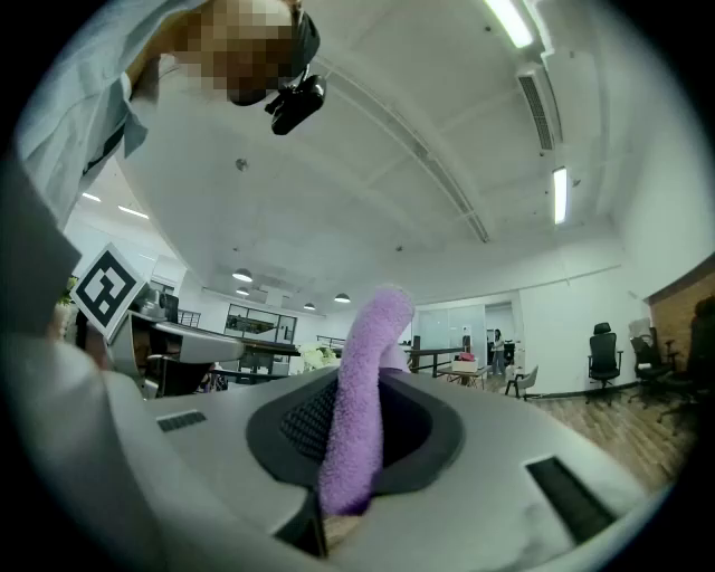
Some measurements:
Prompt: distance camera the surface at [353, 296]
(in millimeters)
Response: 6364 millimeters.

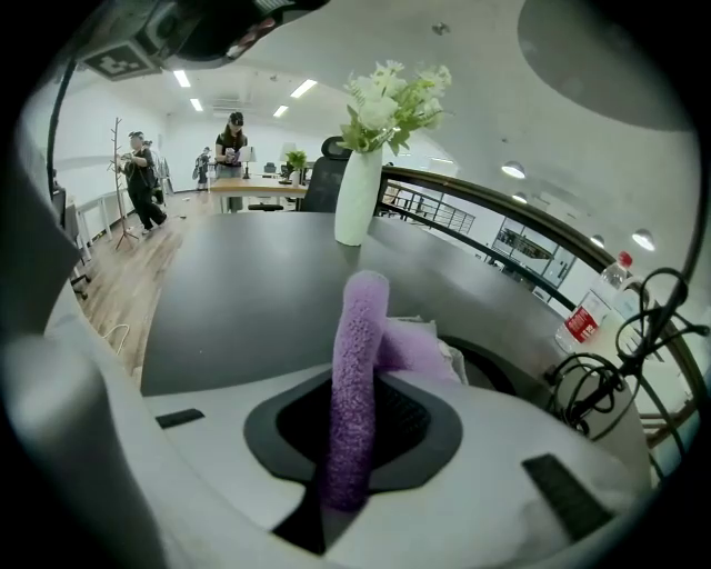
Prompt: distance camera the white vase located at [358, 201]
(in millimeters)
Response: 283 millimeters.

